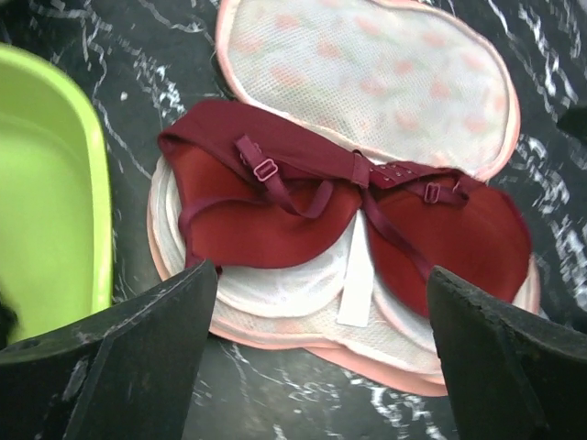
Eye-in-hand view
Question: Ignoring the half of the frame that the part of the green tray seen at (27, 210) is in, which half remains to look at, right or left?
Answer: right

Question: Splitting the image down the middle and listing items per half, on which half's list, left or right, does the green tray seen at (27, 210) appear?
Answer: left

